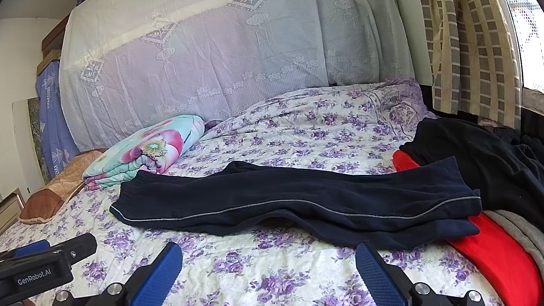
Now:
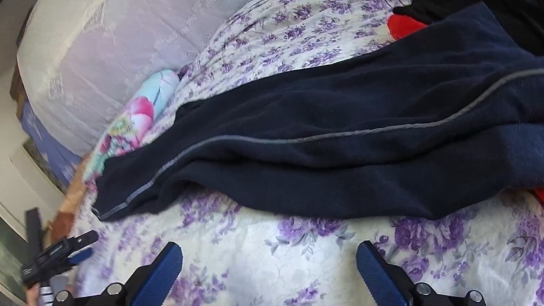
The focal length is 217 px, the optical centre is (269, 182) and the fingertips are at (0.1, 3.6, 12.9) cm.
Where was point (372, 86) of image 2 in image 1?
[380, 195]
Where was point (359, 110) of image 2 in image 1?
[373, 206]
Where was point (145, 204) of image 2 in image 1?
[207, 225]
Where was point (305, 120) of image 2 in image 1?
[343, 205]
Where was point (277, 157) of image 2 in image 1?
[336, 220]
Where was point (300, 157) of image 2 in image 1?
[349, 222]
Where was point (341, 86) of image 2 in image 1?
[363, 192]
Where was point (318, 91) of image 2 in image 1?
[350, 191]
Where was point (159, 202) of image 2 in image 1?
[228, 227]
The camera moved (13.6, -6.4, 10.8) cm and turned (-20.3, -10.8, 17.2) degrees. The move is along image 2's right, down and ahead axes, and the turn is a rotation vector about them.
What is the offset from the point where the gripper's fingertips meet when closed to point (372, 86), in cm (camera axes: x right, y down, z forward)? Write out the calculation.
In image 1: (380, 195)
Lens distortion: too large to triangulate
Depth ≈ 16.1 cm
Right of the camera ≈ 9.0 cm
Down from the camera ≈ -8.4 cm
From the fingertips = (right, down, depth) − fingertips = (9.0, -8.4, 16.1) − (0.1, 3.6, 12.9) = (8.9, -12.0, 3.2) cm
Between the fingers? no
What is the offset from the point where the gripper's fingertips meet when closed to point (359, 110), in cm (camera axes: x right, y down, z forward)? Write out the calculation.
In image 1: (373, 206)
Lens distortion: too large to triangulate
Depth ≈ 15.3 cm
Right of the camera ≈ 7.0 cm
Down from the camera ≈ -5.6 cm
From the fingertips = (right, down, depth) − fingertips = (7.0, -5.6, 15.3) − (0.1, 3.6, 12.9) = (6.9, -9.2, 2.4) cm
Between the fingers? no
